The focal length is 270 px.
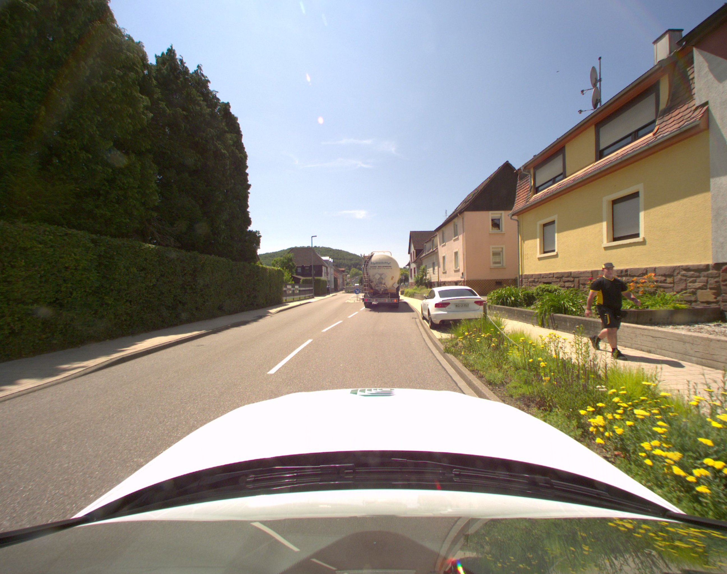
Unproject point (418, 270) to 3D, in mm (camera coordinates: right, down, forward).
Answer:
(8070, -2323, 43693)

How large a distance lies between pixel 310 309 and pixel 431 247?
22717 mm

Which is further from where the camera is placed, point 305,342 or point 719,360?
point 305,342

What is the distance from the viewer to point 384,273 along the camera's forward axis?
17.2 meters

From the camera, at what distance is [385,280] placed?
17.3 meters

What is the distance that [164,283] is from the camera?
952cm

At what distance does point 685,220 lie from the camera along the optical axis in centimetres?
702

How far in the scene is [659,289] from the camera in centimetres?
657

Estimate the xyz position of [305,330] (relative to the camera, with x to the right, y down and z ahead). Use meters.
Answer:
(-2.17, 1.55, 9.44)

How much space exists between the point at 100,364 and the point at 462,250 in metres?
22.6

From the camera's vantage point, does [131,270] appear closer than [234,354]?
No

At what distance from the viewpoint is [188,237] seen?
38.4 feet

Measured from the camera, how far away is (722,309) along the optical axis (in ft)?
20.6

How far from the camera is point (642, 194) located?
808 cm

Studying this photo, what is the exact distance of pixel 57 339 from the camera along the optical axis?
244 inches

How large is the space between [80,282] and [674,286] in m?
15.1

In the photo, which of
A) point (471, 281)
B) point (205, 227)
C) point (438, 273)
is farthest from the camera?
point (438, 273)

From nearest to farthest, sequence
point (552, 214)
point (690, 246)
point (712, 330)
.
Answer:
1. point (712, 330)
2. point (690, 246)
3. point (552, 214)

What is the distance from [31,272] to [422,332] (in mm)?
9427

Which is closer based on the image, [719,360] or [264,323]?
[719,360]

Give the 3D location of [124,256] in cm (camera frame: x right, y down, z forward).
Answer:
(-689, -81, 766)

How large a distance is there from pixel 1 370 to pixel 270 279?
14.5m

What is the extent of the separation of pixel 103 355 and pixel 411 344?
6804 millimetres
